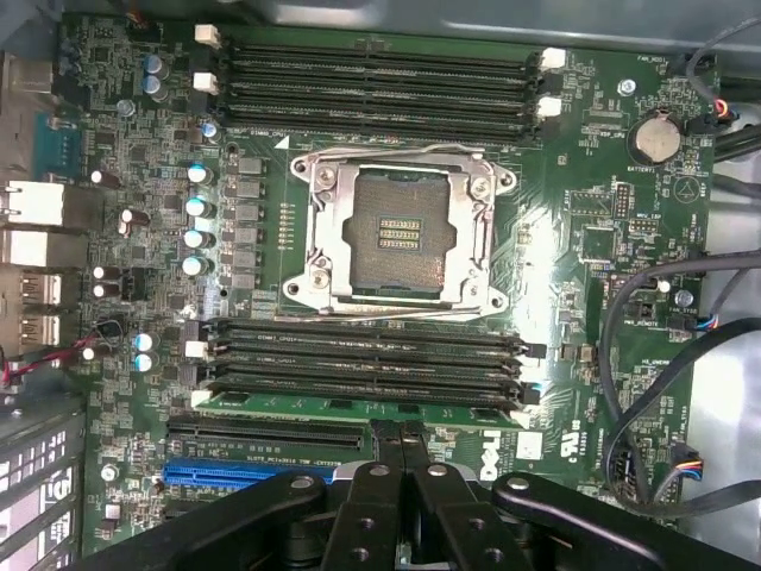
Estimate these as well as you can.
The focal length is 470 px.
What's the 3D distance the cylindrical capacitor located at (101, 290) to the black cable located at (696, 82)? 28.1 centimetres
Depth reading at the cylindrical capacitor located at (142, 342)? 20.9 centimetres
